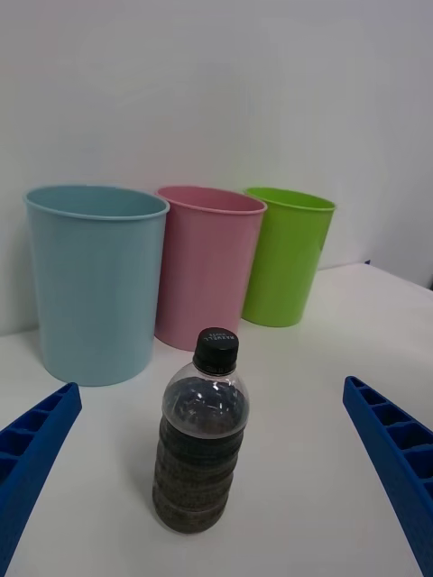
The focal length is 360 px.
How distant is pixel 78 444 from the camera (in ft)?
1.230

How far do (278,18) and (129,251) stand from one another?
462 millimetres

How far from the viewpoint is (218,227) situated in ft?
1.555

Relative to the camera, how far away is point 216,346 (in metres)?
0.247

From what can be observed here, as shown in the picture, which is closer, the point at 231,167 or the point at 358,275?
the point at 231,167

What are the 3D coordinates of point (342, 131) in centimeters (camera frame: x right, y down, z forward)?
(26.8, -33.6, 74.3)

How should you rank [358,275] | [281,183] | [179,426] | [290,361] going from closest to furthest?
[179,426]
[290,361]
[281,183]
[358,275]

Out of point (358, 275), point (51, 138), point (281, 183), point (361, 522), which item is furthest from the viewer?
point (358, 275)

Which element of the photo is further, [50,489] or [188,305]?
[188,305]

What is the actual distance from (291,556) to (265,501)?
0.172 feet

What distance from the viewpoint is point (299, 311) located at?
66.7 cm

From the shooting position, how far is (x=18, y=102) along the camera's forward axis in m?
0.417

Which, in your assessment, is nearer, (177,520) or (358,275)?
(177,520)

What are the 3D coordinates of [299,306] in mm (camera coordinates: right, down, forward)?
(155, 29, 657)

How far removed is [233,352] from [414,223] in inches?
42.00

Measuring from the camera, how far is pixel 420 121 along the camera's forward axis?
0.885 m

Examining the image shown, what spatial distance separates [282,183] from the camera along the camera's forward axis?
2.334 feet

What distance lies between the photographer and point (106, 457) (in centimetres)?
36.6

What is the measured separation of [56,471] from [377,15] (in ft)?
2.924

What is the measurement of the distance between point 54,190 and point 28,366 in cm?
23.7

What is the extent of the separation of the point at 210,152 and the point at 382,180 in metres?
0.539

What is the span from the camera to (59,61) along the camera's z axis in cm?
42.3

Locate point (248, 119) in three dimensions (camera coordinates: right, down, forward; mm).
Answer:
(57, -291, 601)
